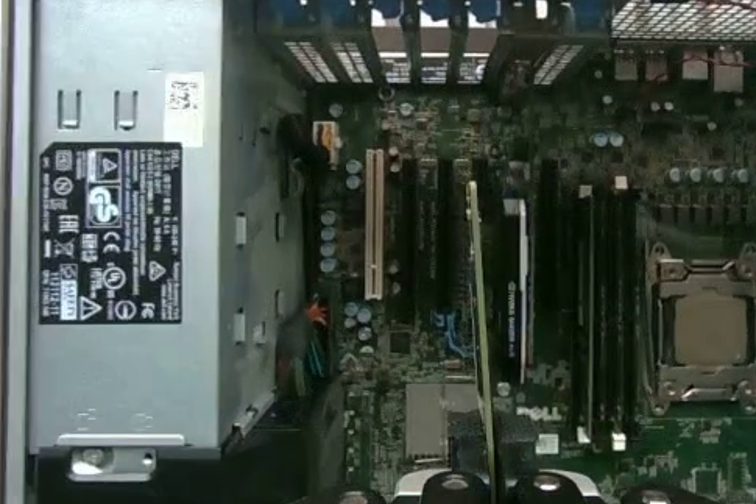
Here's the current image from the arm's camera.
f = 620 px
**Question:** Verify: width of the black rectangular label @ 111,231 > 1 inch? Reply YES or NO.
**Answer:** YES

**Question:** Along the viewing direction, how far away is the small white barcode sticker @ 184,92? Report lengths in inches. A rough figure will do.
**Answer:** Around 9 inches.

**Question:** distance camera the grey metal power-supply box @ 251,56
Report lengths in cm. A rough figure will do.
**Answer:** It's roughly 26 centimetres from the lens.

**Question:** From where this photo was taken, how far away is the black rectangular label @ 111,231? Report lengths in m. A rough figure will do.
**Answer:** Roughly 0.22 metres from the viewpoint.

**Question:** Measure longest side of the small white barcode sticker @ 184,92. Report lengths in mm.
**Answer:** Roughly 26 millimetres at its longest.

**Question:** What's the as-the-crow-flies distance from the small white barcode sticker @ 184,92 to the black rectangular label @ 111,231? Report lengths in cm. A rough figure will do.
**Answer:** Close to 6 centimetres.

